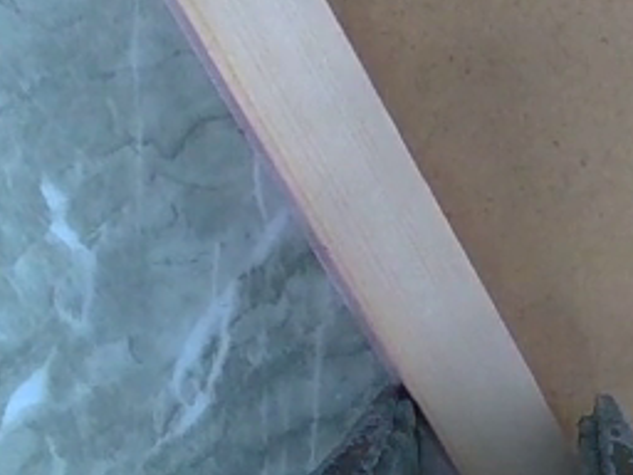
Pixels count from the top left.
Report the depth value at the surface at x=461, y=332. (Unit: cm) A rough figure will do.
The distance from the camera to the surface at x=461, y=332 is 14 cm.
If I drew a straight line from the surface at x=545, y=463 to the surface at x=315, y=436, how long would it be (cm)? A rough figure will do.
The real-world distance between the surface at x=545, y=463 and the surface at x=315, y=436 is approximately 5 cm.
Could you estimate how far the surface at x=315, y=436 is from the camera (cm)? A rough figure will do.
From the look of it, the surface at x=315, y=436 is 16 cm from the camera.
